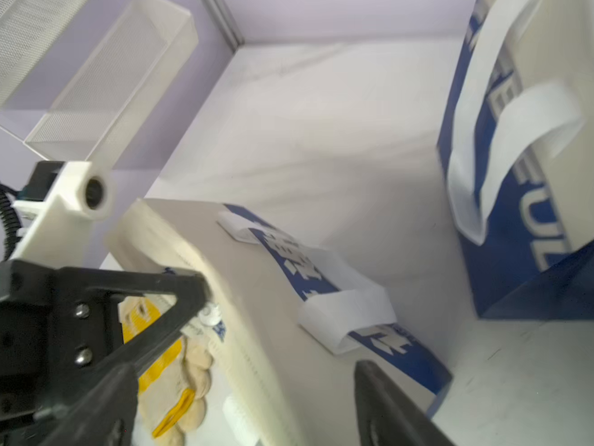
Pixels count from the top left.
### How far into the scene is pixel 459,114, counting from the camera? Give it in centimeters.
26.1

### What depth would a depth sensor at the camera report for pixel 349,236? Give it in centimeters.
41.9

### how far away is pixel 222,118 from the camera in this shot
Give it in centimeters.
61.6

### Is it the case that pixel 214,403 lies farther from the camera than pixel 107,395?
Yes

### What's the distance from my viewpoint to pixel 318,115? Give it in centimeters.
52.2

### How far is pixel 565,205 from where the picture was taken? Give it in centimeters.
17.9

